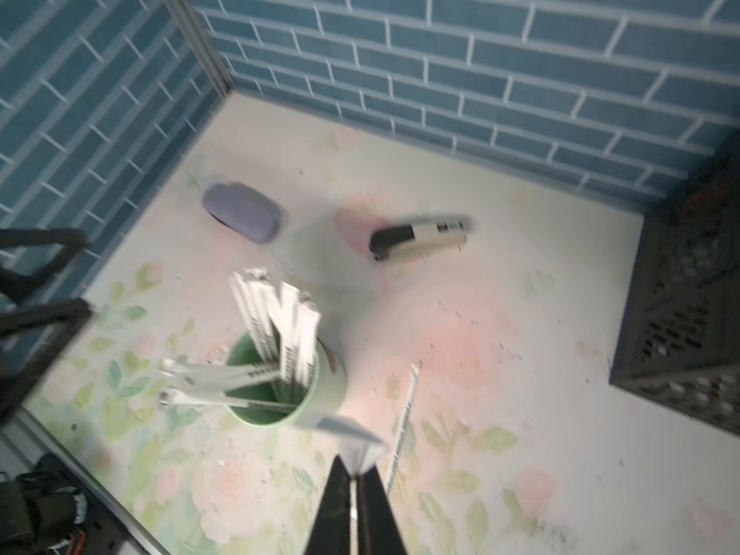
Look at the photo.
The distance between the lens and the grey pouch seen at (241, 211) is 543 millimetres.
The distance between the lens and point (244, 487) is 412 millimetres.
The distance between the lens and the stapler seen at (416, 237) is 479 millimetres.
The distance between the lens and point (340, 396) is 427 millimetres.
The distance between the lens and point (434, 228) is 488 millimetres.
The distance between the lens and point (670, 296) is 391 millimetres.
